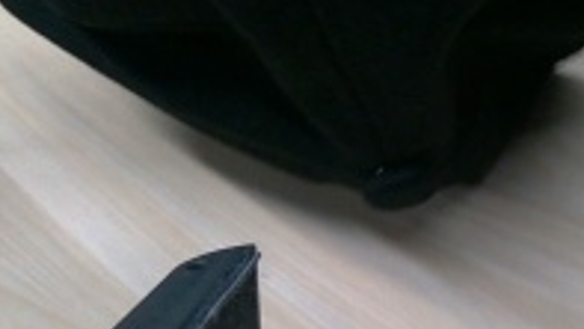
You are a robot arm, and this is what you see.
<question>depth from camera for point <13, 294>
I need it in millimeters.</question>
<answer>In this image, the depth of point <13, 294> is roughly 259 millimeters.</answer>
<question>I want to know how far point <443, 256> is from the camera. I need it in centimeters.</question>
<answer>The range from the camera to point <443, 256> is 21.6 centimeters.</answer>
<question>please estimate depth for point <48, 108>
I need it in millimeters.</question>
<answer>Point <48, 108> appears at a camera distance of 361 millimeters.</answer>
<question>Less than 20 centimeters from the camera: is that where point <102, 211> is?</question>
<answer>No</answer>
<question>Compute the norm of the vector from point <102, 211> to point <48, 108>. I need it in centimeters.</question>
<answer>A straight line from point <102, 211> to point <48, 108> would be 10.1 centimeters long.</answer>
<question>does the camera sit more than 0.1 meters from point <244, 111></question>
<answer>Yes</answer>
